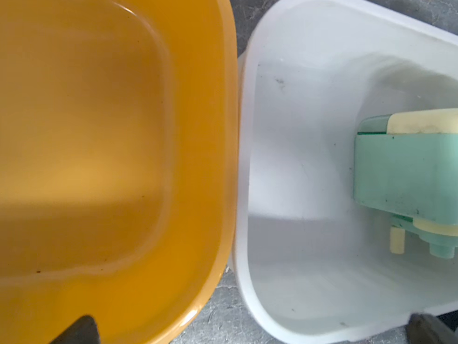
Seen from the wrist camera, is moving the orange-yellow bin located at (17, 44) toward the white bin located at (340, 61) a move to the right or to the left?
Right.
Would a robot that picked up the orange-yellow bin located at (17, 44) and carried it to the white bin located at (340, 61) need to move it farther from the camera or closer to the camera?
Farther.
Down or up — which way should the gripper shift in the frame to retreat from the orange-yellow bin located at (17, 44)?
Down.
